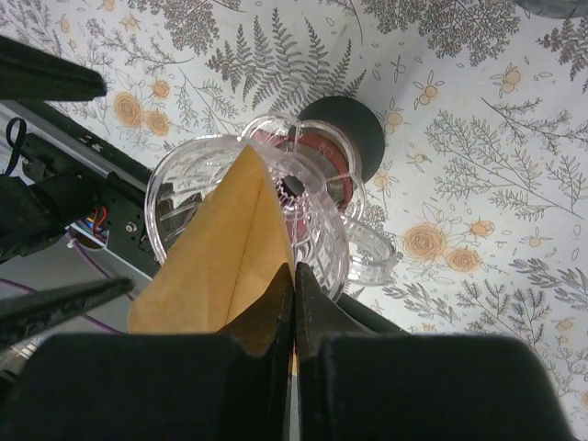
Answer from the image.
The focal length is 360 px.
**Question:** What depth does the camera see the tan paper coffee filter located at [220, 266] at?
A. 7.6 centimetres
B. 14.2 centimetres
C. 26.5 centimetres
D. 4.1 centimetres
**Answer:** B. 14.2 centimetres

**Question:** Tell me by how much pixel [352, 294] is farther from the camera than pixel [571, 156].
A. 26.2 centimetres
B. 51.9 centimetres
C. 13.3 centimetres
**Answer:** C. 13.3 centimetres

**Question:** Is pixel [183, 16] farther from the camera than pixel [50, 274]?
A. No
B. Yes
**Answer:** A. No

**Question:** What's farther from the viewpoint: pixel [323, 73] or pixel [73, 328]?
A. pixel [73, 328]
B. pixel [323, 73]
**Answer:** A. pixel [73, 328]

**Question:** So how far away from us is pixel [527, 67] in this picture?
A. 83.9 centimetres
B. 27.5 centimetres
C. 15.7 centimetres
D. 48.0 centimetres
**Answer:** B. 27.5 centimetres

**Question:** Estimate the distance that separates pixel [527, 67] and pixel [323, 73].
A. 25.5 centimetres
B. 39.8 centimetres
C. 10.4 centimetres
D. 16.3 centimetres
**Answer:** D. 16.3 centimetres

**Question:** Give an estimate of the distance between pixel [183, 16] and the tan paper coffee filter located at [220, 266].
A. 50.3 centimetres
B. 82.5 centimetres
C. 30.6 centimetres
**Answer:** C. 30.6 centimetres

